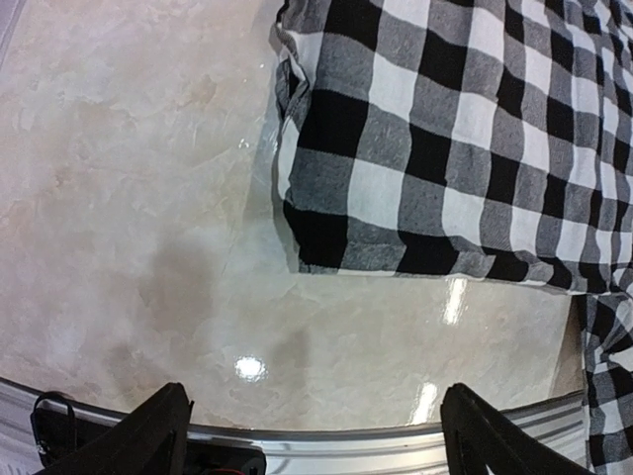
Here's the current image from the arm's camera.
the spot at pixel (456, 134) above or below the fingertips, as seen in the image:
Above.
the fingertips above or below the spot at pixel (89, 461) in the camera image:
Above.
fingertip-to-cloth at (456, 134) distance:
21.5 centimeters.
